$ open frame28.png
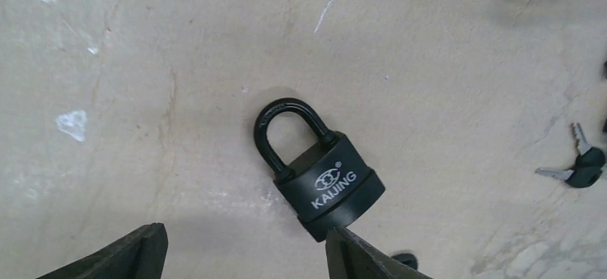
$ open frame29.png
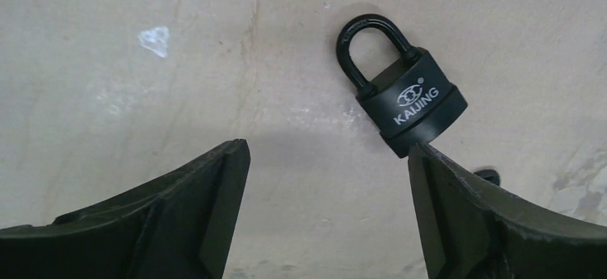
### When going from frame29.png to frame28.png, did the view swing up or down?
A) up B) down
A

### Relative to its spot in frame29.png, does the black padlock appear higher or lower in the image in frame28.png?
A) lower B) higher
A

